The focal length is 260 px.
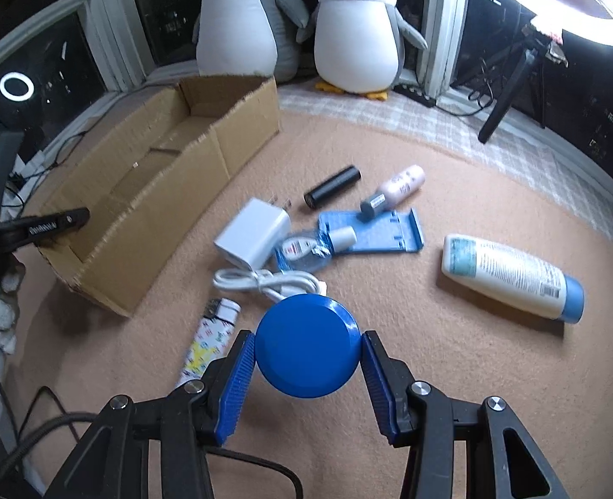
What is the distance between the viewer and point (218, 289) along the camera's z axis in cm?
16.9

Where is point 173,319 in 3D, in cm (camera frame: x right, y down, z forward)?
(-9.6, 4.9, 16.9)

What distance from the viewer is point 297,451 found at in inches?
4.78

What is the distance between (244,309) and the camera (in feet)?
0.56

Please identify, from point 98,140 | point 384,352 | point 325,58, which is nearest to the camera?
point 384,352

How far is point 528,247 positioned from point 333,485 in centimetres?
25.2

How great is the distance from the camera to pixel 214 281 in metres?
0.17

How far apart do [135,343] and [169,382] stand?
0.143 ft

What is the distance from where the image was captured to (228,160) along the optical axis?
216 millimetres

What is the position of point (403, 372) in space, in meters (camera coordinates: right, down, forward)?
(0.034, 0.043, 0.082)

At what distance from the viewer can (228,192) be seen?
0.757ft

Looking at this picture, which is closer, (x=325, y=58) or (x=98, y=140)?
(x=325, y=58)

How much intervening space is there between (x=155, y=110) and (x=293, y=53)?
0.704ft

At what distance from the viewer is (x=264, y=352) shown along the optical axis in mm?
116

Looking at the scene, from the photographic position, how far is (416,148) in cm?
25.5

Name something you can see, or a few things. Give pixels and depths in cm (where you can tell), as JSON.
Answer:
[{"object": "white charger block", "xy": [252, 234], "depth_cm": 17.6}, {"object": "black cylinder", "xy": [333, 186], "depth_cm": 20.9}, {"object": "blue disc", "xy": [307, 346], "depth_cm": 11.4}, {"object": "patterned lighter", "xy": [209, 339], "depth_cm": 15.1}, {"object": "white lotion bottle", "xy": [512, 277], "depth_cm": 14.5}, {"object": "coiled white cable", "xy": [269, 283]}]

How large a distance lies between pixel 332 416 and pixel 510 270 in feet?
0.51

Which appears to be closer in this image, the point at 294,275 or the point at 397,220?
the point at 294,275
